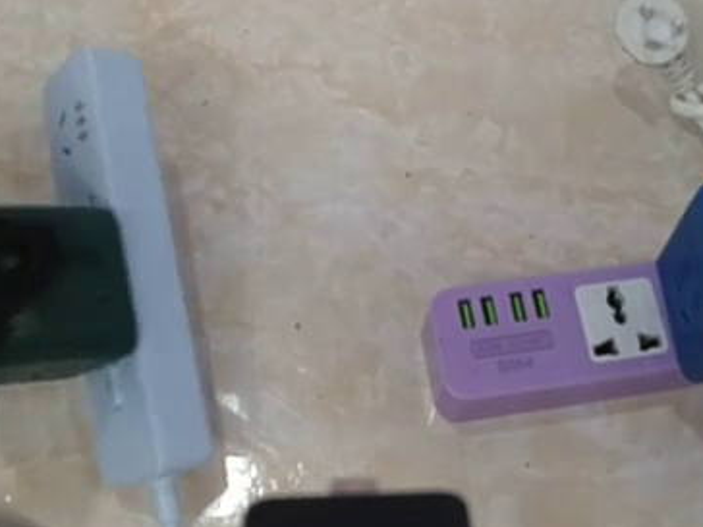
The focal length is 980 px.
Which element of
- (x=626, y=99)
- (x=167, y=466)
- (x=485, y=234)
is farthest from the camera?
(x=626, y=99)

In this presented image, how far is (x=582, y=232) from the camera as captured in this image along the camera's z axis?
0.447 m

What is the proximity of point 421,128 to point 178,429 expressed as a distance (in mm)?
196

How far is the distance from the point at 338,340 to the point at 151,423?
101 millimetres

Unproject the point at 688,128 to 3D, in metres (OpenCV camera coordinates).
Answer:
(0.167, -0.068, 0.474)

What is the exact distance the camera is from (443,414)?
1.331ft

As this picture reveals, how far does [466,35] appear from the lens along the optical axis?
0.495m

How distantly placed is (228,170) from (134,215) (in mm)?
90

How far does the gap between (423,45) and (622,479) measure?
234 mm

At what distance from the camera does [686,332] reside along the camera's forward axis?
1.230 ft

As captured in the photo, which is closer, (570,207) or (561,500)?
(561,500)

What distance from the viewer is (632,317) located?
15.58 inches

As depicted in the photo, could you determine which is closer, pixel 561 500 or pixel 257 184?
pixel 561 500

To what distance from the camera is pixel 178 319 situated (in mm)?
372

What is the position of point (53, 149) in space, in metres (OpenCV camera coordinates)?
(-0.126, -0.049, 0.407)

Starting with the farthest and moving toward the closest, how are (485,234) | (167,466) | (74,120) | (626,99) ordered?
(626,99) > (485,234) > (74,120) > (167,466)

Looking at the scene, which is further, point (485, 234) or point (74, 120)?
point (485, 234)

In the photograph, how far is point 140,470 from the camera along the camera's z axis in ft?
1.171

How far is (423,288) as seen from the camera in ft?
1.423

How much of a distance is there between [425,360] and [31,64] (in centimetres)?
24.9

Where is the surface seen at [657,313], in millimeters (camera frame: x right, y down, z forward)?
(126, 20, 396)

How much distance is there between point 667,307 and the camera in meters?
0.396

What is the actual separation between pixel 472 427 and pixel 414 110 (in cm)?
15.9
